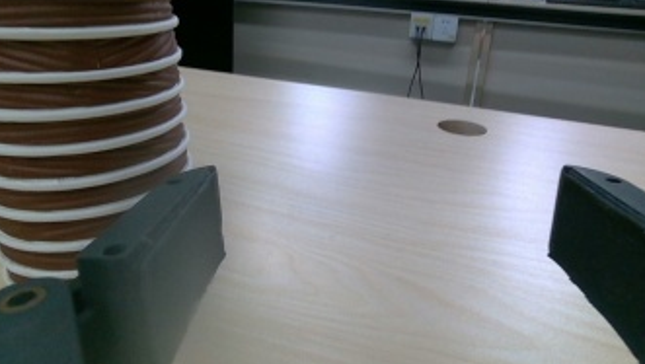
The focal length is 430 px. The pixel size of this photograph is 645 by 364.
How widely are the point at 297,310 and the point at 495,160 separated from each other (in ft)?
0.76

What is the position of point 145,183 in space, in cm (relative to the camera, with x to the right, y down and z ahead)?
(-7.5, 0.1, 18.4)

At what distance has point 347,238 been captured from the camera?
0.784 feet

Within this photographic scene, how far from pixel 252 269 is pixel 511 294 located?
12.6 centimetres

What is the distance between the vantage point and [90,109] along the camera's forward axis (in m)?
0.16

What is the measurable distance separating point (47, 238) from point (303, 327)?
0.11 meters

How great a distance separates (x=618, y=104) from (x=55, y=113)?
5.135 feet

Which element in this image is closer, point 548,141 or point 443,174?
point 443,174

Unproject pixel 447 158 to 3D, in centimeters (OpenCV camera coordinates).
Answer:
(10.4, -1.9, 34.5)

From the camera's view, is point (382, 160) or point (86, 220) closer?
point (86, 220)

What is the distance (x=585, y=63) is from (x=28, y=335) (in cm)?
157.3

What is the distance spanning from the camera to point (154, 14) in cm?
16.7

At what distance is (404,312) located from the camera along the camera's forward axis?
18.8 cm

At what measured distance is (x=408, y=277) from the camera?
209 millimetres

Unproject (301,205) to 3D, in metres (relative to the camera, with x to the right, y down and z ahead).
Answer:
(-0.013, 0.015, 0.271)

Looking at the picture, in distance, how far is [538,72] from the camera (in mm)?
1367

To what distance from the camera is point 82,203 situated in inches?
6.77

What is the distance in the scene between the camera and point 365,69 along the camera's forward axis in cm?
164.0

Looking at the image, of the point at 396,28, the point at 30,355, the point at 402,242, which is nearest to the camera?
the point at 30,355

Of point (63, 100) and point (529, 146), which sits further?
point (529, 146)

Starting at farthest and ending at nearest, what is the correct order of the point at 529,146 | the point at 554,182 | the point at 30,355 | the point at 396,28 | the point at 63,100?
the point at 396,28 → the point at 529,146 → the point at 554,182 → the point at 63,100 → the point at 30,355

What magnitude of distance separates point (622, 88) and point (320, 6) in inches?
42.52

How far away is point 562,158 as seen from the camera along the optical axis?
35.1 centimetres
